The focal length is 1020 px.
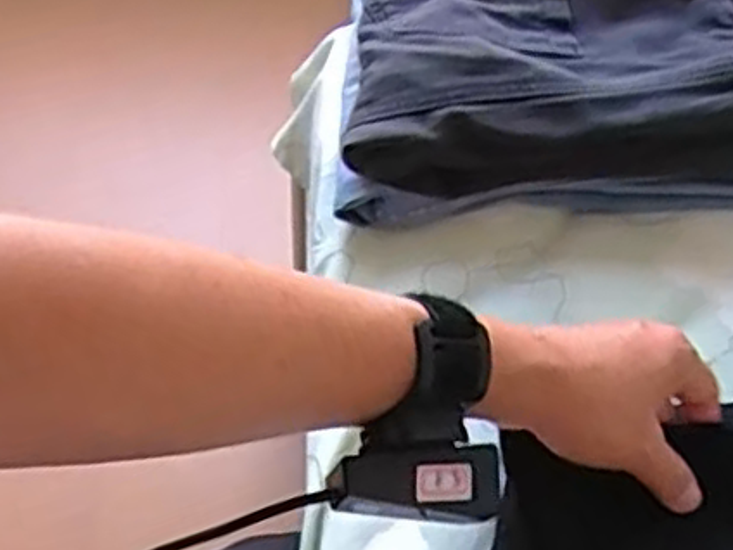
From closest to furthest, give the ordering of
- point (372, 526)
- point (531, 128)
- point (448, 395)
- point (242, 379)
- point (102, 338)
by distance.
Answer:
point (102, 338) → point (242, 379) → point (448, 395) → point (372, 526) → point (531, 128)

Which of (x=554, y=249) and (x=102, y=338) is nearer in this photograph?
(x=102, y=338)

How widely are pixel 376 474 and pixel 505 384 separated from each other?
0.068 meters

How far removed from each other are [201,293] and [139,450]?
7.1 cm

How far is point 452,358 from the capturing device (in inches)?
16.52

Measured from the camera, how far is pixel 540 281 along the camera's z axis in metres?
0.646

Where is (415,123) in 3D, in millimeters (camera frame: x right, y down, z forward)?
(31, -95, 640)

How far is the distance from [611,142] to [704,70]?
0.082 meters

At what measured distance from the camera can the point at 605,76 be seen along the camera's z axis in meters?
0.674

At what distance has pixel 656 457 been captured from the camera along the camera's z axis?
1.605 feet

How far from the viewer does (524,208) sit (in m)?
0.672

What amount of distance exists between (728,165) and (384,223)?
0.770 feet

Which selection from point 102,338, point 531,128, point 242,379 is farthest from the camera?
point 531,128

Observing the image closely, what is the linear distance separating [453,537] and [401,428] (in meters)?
0.137

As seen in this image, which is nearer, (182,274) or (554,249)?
(182,274)

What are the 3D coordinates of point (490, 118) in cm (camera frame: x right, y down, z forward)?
(7.8, -9.8, 63.7)

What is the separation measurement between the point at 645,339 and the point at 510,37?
0.287 meters

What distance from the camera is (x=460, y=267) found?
64.8 cm

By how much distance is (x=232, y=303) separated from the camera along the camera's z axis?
365 millimetres

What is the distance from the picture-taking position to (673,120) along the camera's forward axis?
2.133 ft

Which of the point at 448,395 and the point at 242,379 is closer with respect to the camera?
the point at 242,379

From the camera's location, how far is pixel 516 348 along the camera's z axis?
44.0 centimetres

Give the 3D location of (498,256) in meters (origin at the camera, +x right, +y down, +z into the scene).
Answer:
(0.085, -0.012, 0.649)
